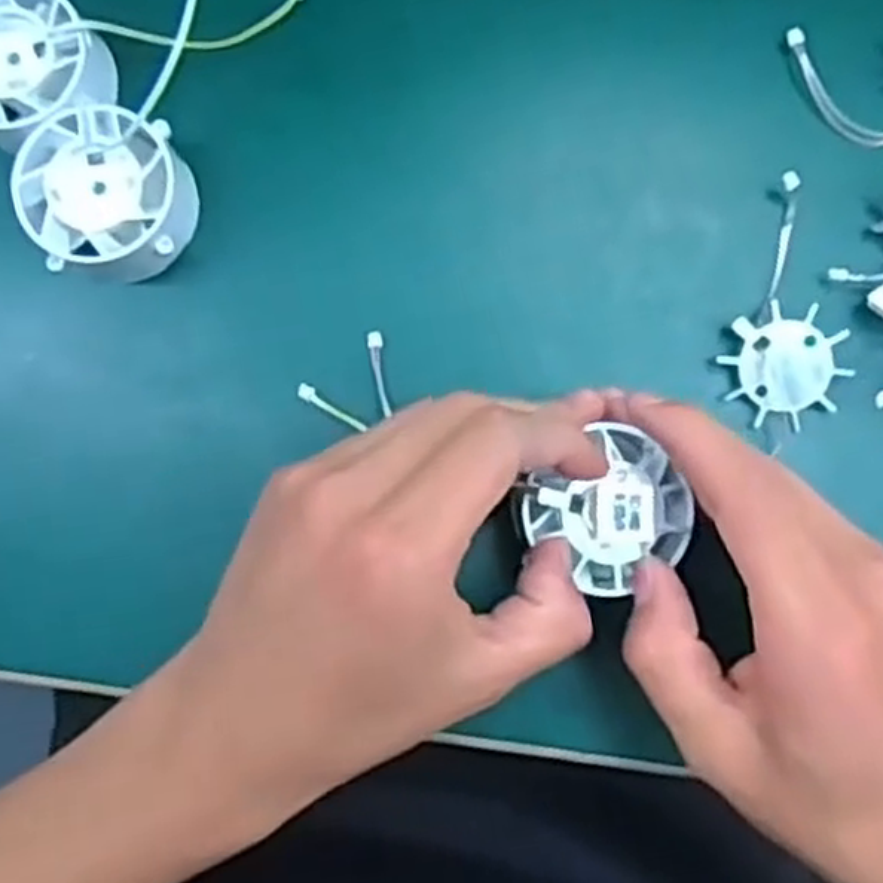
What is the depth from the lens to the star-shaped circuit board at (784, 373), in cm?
34.5
